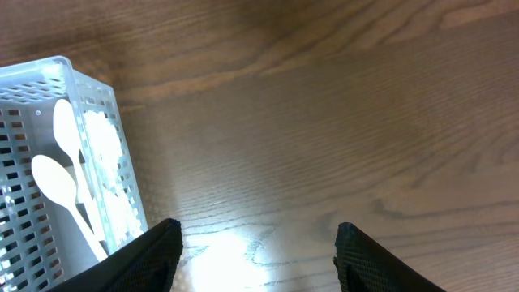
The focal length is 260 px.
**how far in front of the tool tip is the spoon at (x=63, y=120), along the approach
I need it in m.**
0.207 m

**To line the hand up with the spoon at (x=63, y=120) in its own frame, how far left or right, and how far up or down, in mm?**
left: 221 mm, down: 27 mm

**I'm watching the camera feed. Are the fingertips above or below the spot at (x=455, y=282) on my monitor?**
above

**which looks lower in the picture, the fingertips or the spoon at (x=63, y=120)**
the fingertips

